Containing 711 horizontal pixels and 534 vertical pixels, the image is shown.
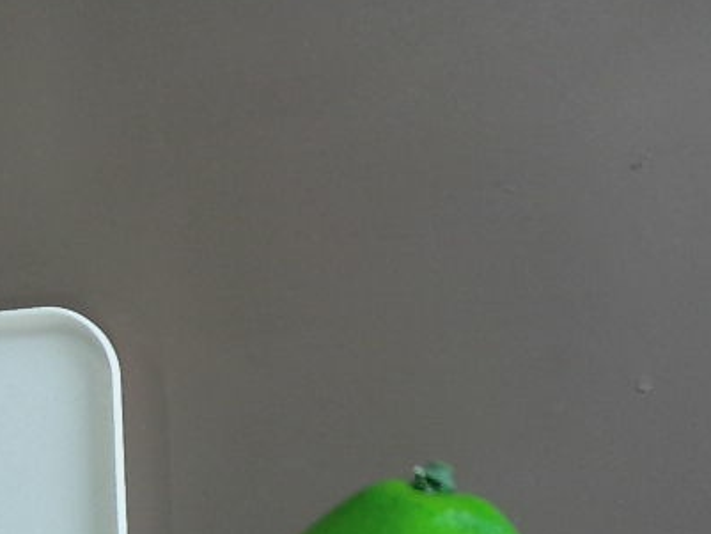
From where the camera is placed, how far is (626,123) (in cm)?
36.2

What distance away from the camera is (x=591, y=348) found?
0.353m

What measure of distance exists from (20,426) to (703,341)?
0.302m

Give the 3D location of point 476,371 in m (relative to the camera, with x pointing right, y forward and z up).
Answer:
(0.051, 0.356, -0.045)

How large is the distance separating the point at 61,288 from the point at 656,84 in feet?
0.932

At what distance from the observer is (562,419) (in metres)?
0.350

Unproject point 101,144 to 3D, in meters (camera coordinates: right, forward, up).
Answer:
(-0.122, 0.386, 0.059)

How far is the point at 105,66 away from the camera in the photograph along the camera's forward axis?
15.40 inches

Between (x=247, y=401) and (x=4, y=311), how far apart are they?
0.126 meters

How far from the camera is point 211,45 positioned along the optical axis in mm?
387

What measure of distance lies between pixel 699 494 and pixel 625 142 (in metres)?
0.148

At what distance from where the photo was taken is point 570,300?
0.356 meters

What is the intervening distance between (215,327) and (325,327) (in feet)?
0.166

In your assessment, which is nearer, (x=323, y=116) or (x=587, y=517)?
(x=587, y=517)

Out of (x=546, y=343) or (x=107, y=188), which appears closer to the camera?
(x=546, y=343)

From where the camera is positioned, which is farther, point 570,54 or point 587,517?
point 570,54

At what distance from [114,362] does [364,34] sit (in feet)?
0.619

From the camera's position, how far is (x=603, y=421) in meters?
0.349

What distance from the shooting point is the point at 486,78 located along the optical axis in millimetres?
371

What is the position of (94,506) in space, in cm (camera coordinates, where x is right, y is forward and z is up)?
(-11.7, 36.2, -10.7)

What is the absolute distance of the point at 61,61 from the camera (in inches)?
15.50
